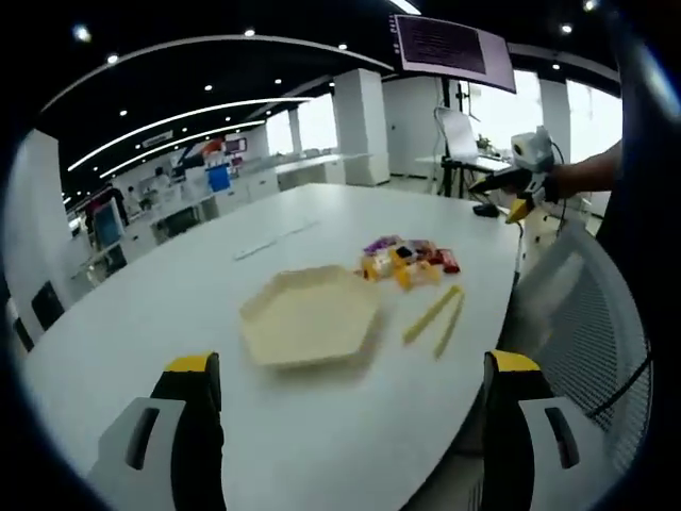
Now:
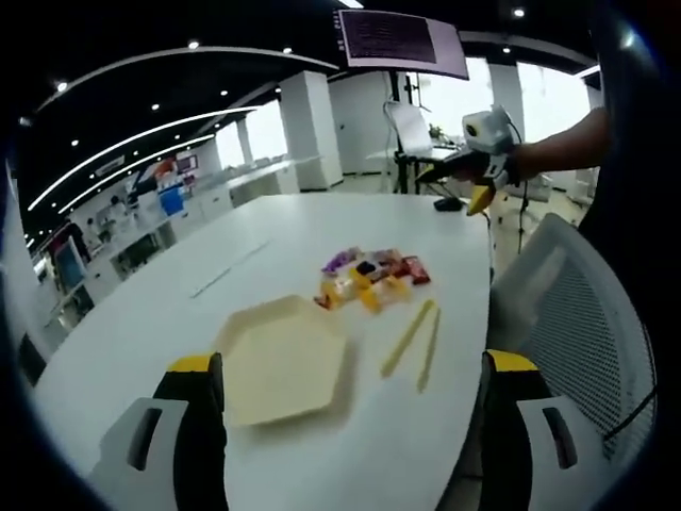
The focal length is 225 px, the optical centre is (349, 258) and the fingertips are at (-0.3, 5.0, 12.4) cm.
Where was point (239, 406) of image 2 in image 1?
[268, 349]
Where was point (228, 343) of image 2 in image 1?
[267, 300]
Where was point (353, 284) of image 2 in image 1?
[391, 263]
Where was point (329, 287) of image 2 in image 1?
[368, 264]
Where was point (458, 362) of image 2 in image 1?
[473, 340]
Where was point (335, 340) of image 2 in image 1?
[368, 305]
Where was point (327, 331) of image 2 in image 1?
[362, 297]
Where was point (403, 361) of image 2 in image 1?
[425, 333]
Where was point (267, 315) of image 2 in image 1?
[308, 280]
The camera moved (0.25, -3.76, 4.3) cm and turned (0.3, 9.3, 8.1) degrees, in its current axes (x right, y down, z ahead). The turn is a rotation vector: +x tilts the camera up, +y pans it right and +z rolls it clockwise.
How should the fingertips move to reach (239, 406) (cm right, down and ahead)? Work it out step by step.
Same point in image 1: (268, 349)
Lens distortion: too large to triangulate
Estimated depth ≈ 20.6 cm
Right of the camera ≈ -13.4 cm
Down from the camera ≈ 17.9 cm
Offset = (right, down, depth) - fingertips = (-13.4, 17.9, 20.6) - (-0.3, 5.0, 12.4) = (-13.1, 12.9, 8.2) cm
Between the fingers? no
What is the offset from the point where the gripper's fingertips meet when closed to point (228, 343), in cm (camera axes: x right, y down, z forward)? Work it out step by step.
Same point in image 1: (267, 300)
Lens distortion: too large to triangulate
Estimated depth ≈ 29.1 cm
Right of the camera ≈ -18.6 cm
Down from the camera ≈ 13.0 cm
Offset = (right, down, depth) - fingertips = (-18.6, 13.0, 29.1) - (-0.3, 5.0, 12.4) = (-18.3, 8.0, 16.7) cm
Between the fingers? no
